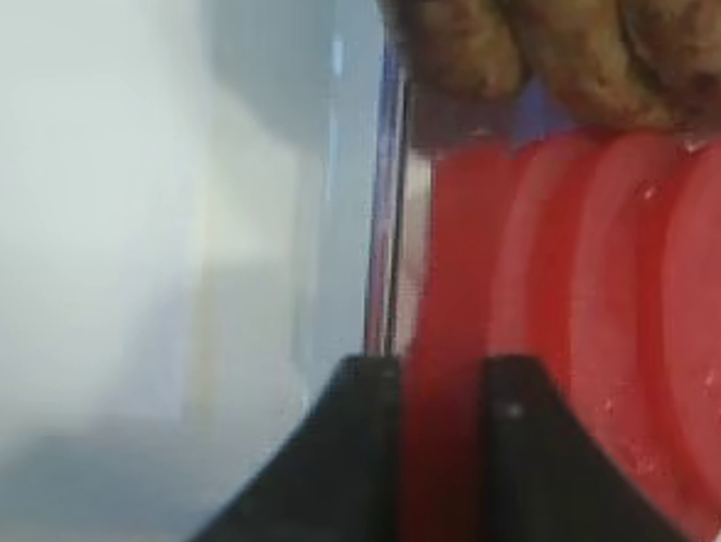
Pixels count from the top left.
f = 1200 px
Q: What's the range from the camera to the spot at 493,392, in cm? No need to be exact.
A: 11
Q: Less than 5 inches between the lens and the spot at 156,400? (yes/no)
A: no
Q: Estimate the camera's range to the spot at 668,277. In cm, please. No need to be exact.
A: 21
